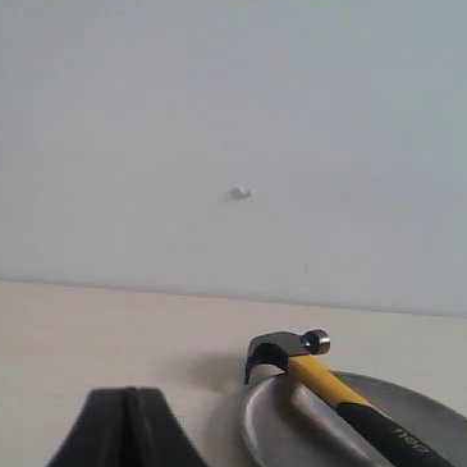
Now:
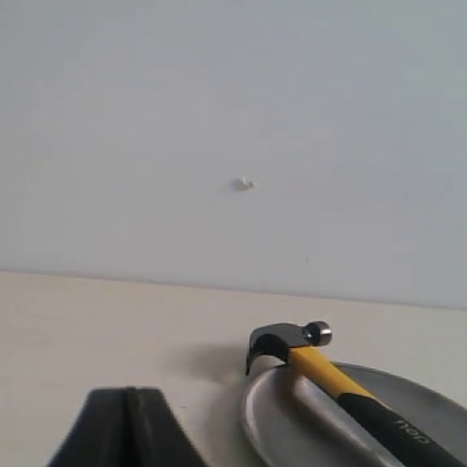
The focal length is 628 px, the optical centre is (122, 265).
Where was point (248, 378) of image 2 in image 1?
[247, 387]
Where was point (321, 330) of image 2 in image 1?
[320, 339]
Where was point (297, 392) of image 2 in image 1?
[296, 400]
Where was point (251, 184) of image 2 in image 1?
[249, 193]
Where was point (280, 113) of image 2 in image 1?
[277, 122]
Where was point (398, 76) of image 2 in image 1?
[394, 85]
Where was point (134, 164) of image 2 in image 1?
[133, 173]
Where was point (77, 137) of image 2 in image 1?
[75, 147]
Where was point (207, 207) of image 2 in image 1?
[205, 216]
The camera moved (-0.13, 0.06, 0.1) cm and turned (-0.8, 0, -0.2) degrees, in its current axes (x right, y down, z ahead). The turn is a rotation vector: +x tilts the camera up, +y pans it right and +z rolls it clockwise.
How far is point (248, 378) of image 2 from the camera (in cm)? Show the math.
Match in image 1: (247, 387)
Lens distortion: small
With the camera's turn undone = (247, 387) rotated by (0.8, 0, 0.2) degrees = (246, 378)
Shift in x = 246 - 248 = -2 px, too small to triangulate
Depth by eye ≈ 55.4 cm
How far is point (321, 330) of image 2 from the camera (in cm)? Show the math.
Match in image 1: (320, 339)
Lens distortion: small
With the camera's turn undone = (320, 339) rotated by (0.8, 0, 0.2) degrees = (319, 331)
Shift in x = 319 - 321 = -2 px, too small to triangulate
Depth by eye ≈ 56.1 cm
